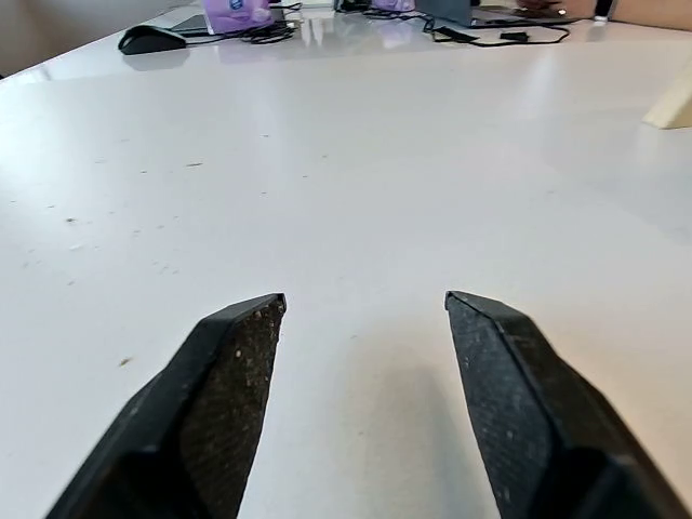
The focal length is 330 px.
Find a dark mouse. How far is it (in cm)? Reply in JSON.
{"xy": [141, 38], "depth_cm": 51.9}
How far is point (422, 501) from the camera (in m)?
0.088
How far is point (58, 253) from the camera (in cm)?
16.8
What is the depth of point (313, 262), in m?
0.160
